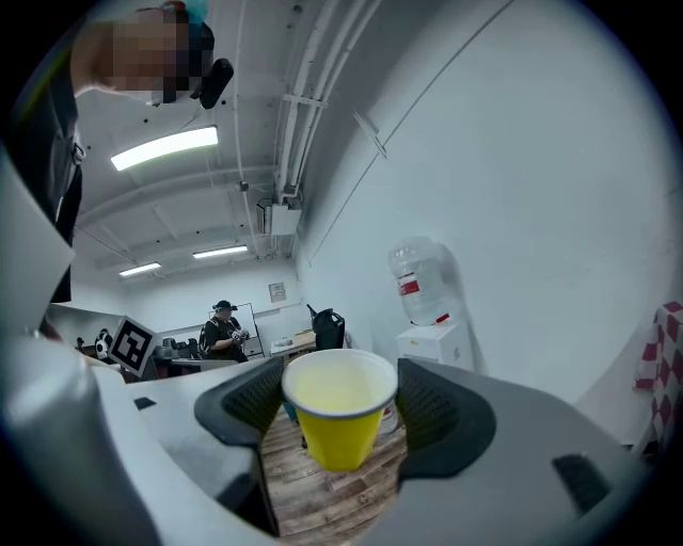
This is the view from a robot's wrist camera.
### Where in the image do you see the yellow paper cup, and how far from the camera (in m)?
(x=337, y=410), 0.07 m

